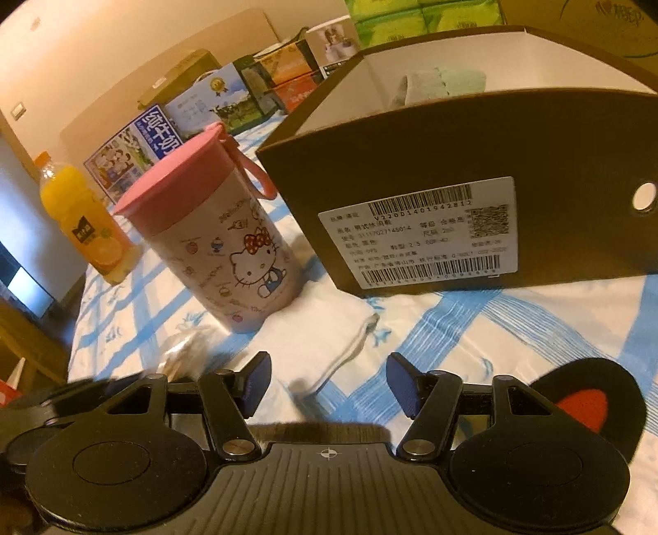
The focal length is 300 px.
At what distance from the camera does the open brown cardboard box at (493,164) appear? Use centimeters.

Looks like 11.1 centimeters.

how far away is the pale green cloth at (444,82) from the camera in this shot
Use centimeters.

Its depth is about 26.3 centimeters.

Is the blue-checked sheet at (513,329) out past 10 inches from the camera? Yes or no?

No.

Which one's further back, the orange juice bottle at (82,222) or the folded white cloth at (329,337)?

The orange juice bottle is deeper.

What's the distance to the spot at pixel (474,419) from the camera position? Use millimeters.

I'd say 115 millimeters.

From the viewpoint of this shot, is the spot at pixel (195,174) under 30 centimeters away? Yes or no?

Yes.

